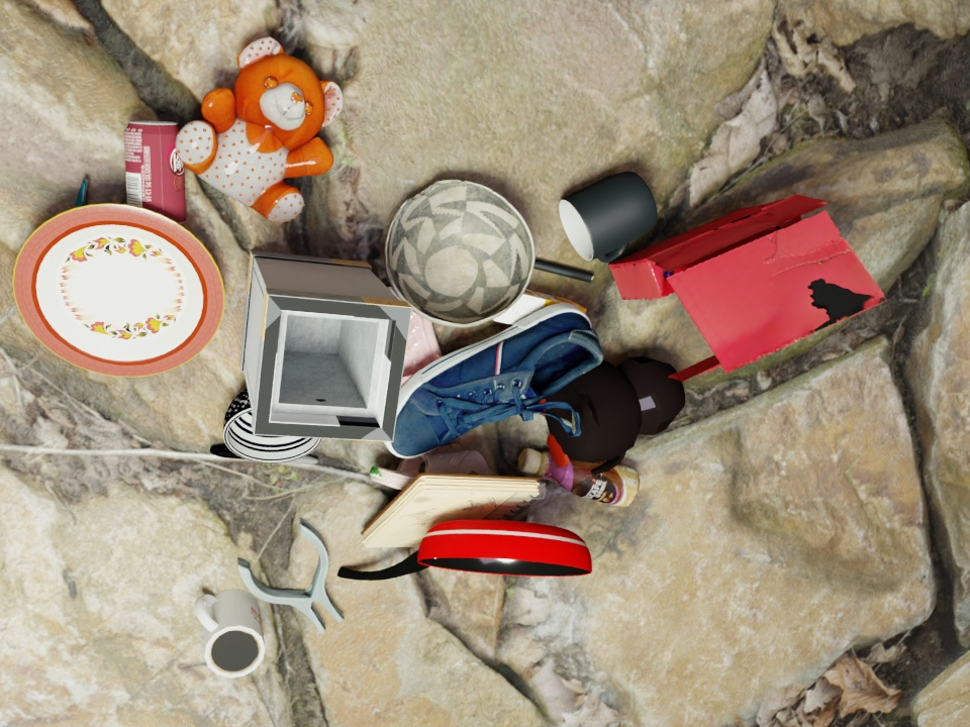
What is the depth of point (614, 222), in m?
1.121
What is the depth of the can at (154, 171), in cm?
102.7
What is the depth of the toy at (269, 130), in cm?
102.6
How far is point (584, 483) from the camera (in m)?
1.235
